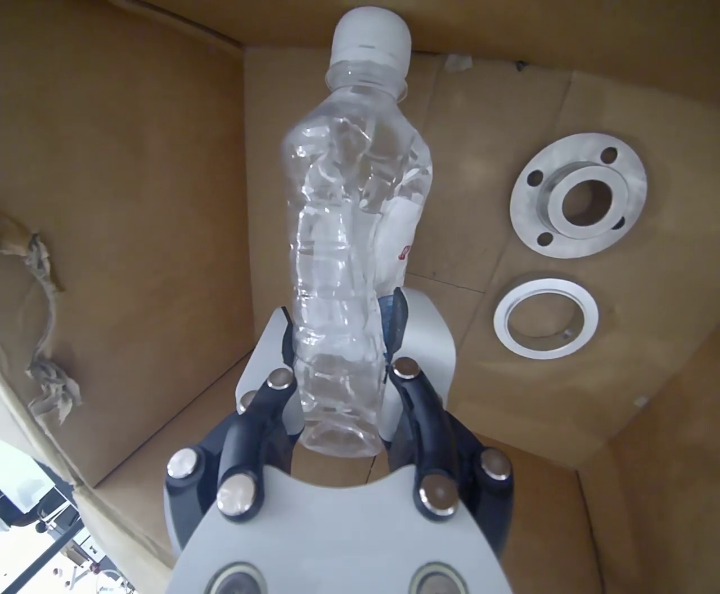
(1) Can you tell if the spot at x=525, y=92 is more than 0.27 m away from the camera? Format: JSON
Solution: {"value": false}
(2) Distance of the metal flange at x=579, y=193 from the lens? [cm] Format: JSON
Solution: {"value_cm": 12.2}
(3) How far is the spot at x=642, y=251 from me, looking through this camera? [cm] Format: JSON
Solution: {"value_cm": 12.1}
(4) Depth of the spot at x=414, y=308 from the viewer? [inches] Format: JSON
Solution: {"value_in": 3.9}
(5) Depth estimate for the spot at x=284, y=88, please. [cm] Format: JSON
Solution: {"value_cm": 15.3}
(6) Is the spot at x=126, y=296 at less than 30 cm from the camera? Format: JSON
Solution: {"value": true}
